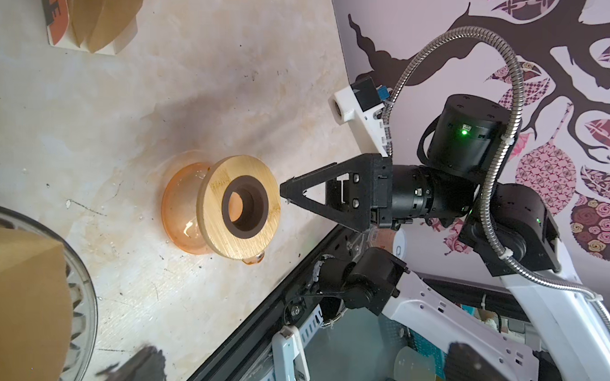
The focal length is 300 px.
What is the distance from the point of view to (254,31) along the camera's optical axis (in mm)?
440

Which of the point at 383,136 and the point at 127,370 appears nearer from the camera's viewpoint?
the point at 127,370

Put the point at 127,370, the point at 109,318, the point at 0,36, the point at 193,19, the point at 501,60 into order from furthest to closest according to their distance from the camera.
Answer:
the point at 501,60, the point at 193,19, the point at 109,318, the point at 0,36, the point at 127,370

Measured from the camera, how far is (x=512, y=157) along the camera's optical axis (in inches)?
22.71

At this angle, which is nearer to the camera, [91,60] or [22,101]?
[22,101]

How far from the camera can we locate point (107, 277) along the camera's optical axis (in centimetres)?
29.8

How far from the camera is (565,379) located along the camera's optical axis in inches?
12.65

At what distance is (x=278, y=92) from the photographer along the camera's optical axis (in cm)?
47.8

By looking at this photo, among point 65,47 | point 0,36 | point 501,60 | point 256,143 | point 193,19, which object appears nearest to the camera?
point 0,36

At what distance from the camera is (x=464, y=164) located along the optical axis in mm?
294

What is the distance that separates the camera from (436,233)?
74.0 cm

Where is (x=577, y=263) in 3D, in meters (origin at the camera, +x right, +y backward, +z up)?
(0.527, -0.584, -0.132)

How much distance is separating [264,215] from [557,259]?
28.7 centimetres

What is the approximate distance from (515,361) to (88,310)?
1.545ft

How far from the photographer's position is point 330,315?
0.570 meters

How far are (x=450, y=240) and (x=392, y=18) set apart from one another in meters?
0.484

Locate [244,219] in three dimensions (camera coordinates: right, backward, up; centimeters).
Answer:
(-6.4, -31.4, -2.8)

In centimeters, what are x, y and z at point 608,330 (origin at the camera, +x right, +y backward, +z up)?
(29.9, -29.6, -13.0)

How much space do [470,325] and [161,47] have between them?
0.509 m

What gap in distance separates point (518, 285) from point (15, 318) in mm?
387

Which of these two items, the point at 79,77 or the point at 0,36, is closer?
the point at 0,36

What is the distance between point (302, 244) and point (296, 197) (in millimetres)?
267

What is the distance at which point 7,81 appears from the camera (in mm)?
243
